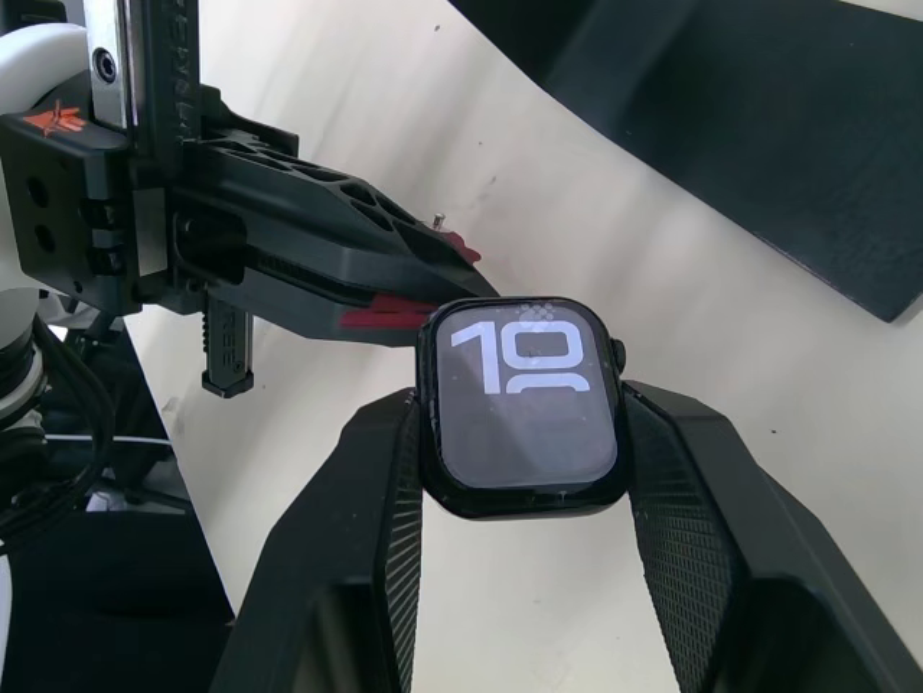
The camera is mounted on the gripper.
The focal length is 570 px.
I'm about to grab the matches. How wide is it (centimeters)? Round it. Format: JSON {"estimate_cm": null}
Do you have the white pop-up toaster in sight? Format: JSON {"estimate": false}
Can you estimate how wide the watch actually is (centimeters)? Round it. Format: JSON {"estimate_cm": 3}
